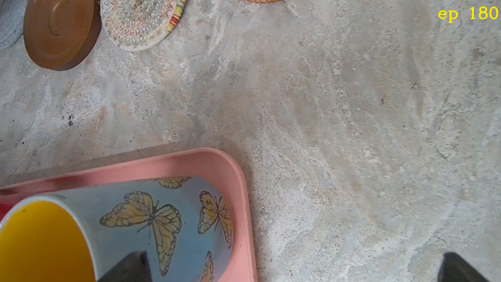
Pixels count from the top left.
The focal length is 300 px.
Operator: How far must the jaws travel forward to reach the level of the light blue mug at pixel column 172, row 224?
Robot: 6.3 cm
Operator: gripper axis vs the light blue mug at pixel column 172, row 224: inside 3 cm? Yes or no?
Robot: no
